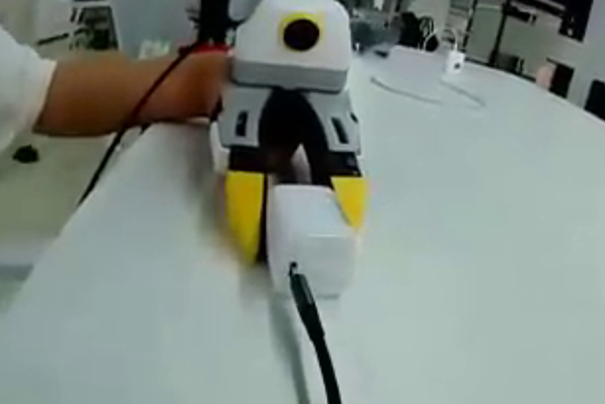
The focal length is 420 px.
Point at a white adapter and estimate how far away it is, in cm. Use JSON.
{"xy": [308, 231], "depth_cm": 17.7}
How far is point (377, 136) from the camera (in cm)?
43.0
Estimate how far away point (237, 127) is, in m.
0.240
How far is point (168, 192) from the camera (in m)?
0.253
